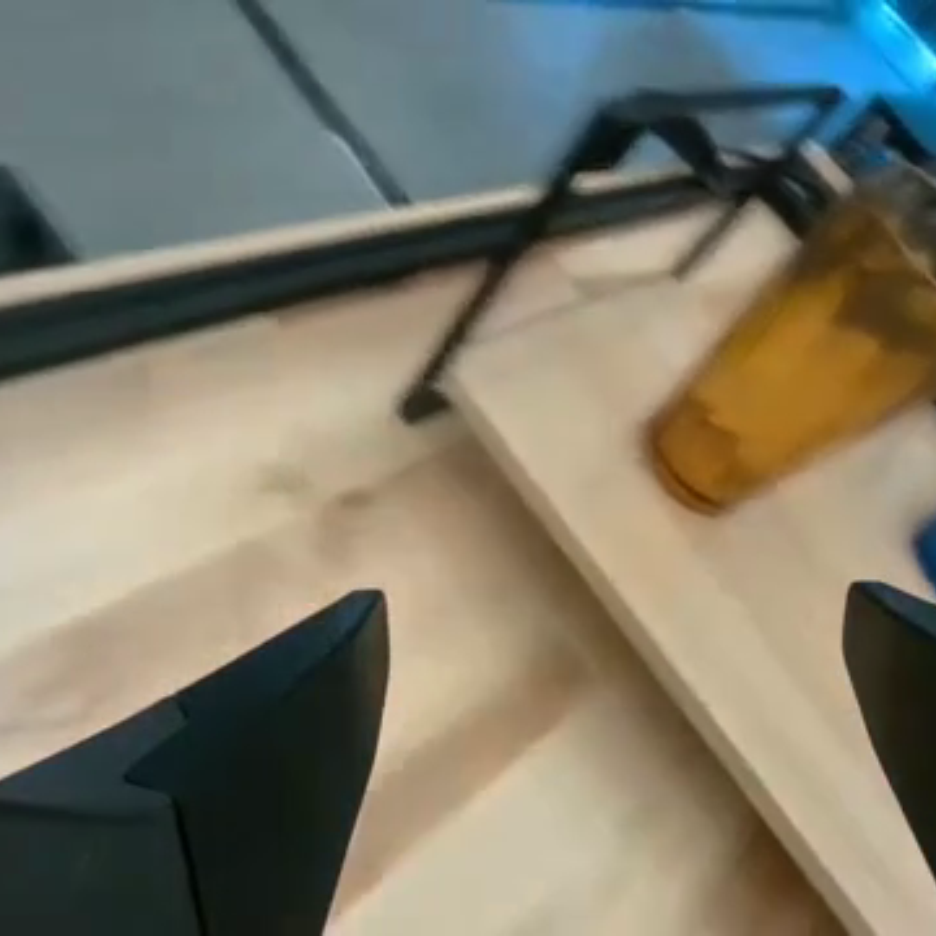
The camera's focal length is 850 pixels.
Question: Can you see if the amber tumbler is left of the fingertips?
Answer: no

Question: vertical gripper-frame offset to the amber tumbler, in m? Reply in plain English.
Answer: For the arm to point straight at the amber tumbler, its up/down shift in the gripper's own frame is 0.010 m up.

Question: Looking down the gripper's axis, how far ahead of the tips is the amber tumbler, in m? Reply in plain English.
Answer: Depth-wise, along the approach, the amber tumbler lies in front of the fingers by 0.203 m.

